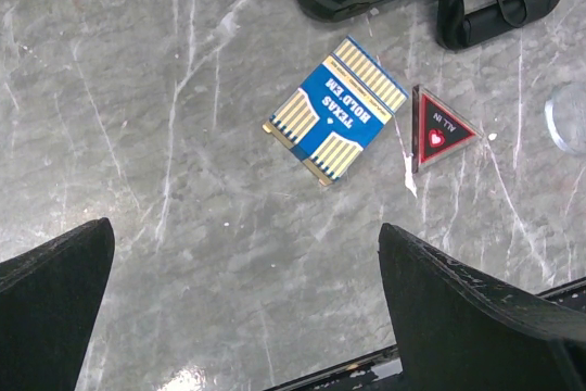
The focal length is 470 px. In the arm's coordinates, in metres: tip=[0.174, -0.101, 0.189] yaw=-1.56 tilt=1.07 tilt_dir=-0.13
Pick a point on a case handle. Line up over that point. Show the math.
Case handle: at (463, 29)
Spot straight below the gripper: (190, 245)
Offset right in the image ~ 0.207 m
Offset up in the image ~ 0.173 m
Image right, in the arm's axes = (cos(yaw), sin(yaw)) = (cos(-1.56), sin(-1.56)) = (0.011, -1.000)
Image up, in the arm's axes = (-sin(yaw), cos(yaw)) = (1.000, 0.011)
Move = offset right * image right + offset up * image up = 0.207 * (0.011, -1.000) + 0.173 * (1.000, 0.011) = (0.175, -0.205) m
Target = tip + move = (0.174, -0.101) + (0.175, -0.205) = (0.349, -0.306) m
Length of the move = sqrt(0.175**2 + (-0.205)**2) = 0.270 m
Already lined up (within 0.02 m)? 0.270 >= 0.02, so no
